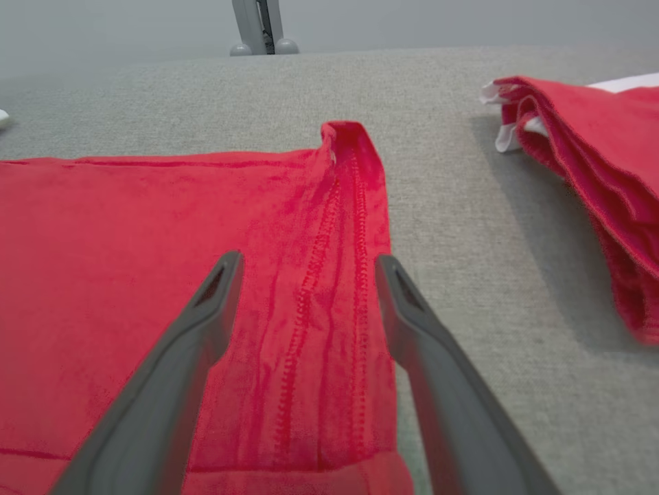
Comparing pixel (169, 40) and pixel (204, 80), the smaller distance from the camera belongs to pixel (204, 80).
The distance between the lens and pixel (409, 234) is 161 millimeters.
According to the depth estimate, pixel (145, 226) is 167 millimeters from the camera.
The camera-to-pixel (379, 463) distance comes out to 109 millimeters.
